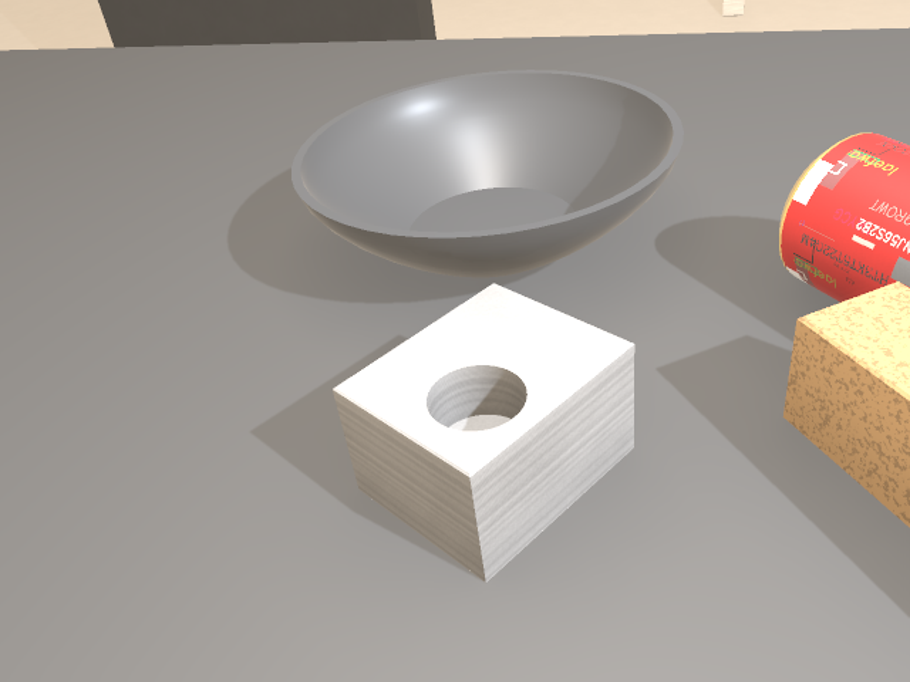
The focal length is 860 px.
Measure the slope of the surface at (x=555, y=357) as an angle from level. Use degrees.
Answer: 0°
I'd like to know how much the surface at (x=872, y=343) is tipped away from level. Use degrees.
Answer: 0°
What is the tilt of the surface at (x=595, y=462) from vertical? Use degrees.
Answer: 0°
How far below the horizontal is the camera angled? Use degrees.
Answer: 36°
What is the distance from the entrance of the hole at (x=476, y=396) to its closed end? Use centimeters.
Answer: 1.8 cm
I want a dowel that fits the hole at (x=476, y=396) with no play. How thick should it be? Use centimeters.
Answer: 2.6 cm
